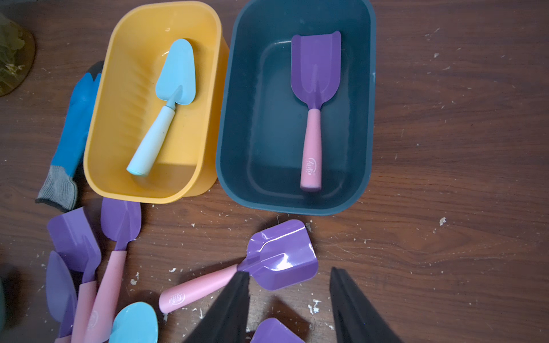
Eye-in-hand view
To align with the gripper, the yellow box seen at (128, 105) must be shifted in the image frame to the right.
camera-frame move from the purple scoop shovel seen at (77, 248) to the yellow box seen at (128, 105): 7.8 cm right, 19.9 cm up and 0.1 cm back
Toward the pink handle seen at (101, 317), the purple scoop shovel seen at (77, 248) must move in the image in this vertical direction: down.
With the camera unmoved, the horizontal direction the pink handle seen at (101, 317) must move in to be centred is right.
